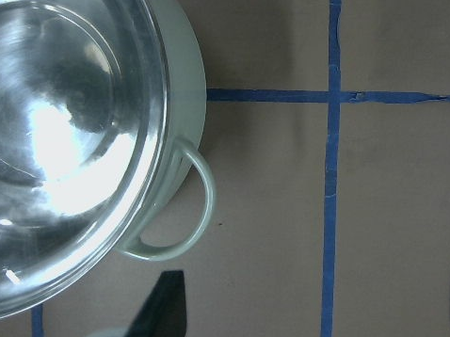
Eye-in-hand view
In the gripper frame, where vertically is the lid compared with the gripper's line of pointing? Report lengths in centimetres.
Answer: 8.3 up
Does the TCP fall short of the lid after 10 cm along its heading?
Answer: yes
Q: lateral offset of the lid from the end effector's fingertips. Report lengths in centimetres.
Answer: 16.3 left
